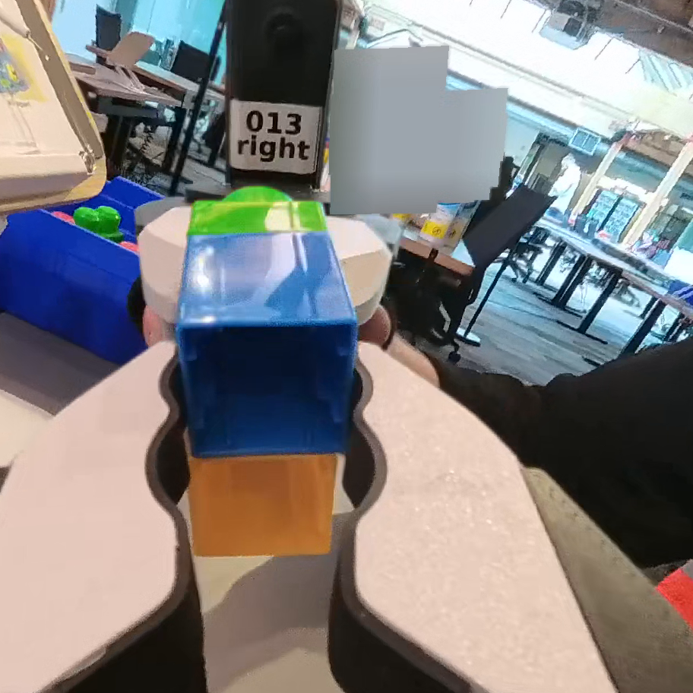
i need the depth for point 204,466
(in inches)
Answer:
Around 4.8 inches
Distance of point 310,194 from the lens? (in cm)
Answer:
Around 26.5 centimetres
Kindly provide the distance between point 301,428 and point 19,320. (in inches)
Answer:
Around 18.8 inches
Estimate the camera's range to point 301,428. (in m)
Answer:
Around 0.116 metres
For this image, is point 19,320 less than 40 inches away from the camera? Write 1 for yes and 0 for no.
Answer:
1
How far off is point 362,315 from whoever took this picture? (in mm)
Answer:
Around 169 millimetres
